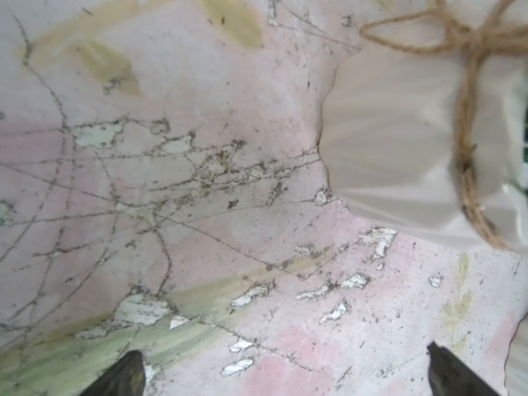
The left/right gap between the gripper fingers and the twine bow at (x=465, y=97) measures 4.9 cm to the right.
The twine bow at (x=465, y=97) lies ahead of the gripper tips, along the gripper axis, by 2.2 cm.
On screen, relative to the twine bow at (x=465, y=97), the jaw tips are lower.
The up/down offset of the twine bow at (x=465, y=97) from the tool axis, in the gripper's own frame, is 7.6 cm up.
